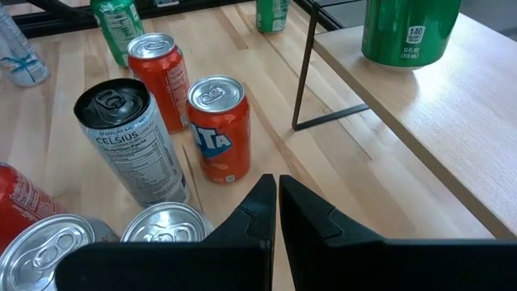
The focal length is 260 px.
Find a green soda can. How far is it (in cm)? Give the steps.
Pixel: (115, 13)
Endpoints: (103, 36), (140, 18)
Apparent span = sqrt((140 - 103)^2 + (36 - 18)^2) = 41 px
True span: about 6.6 cm
Depth = focal length * true span / apparent span = 260 * 6.6 / 41 = 41.9 cm
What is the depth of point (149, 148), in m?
0.209
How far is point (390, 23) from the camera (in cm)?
20.1
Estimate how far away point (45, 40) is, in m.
0.546
